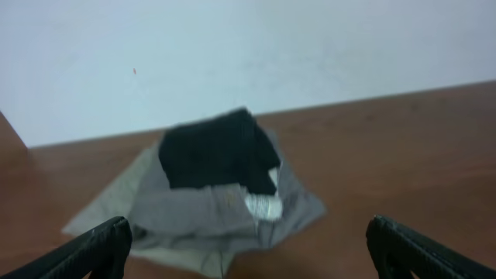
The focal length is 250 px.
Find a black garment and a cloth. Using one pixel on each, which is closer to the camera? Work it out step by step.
Black garment: at (215, 152), depth ≈ 39.9 cm
Cloth: at (209, 263), depth ≈ 33.1 cm
Compare the depths: 33.1 < 39.9
Closer: cloth
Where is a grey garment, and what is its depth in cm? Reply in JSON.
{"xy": [214, 227], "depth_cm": 30.7}
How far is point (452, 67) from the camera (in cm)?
71.4
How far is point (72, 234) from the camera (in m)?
0.40
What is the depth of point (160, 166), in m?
0.41
